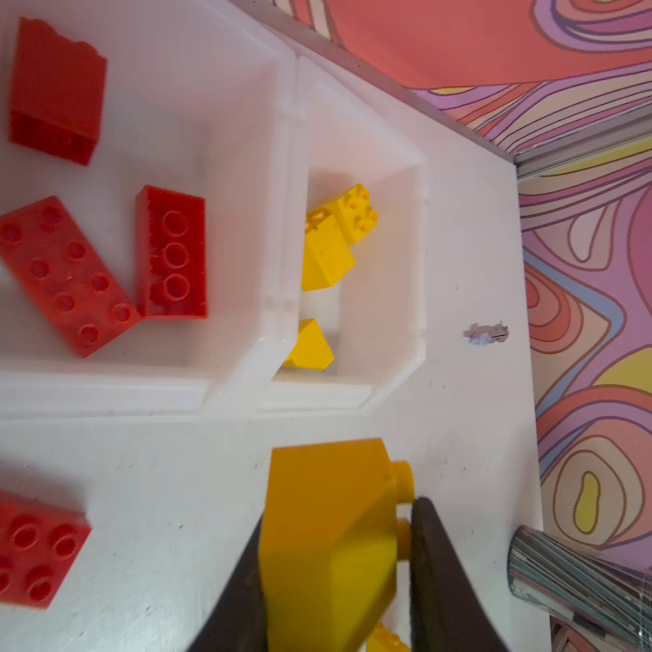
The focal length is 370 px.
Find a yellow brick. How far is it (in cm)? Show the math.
Pixel: (326, 252)
Edges: (326, 287), (332, 217)
Span in pixels = √((332 − 326)² + (287 − 217)²) = 70 px
True span ≈ 4.7 cm
Depth = focal length × true span ÷ span in pixels = 370 × 4.7 ÷ 70 = 24.8 cm
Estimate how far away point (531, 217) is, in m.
0.622
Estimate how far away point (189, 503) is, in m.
0.215
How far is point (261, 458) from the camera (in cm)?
24.8
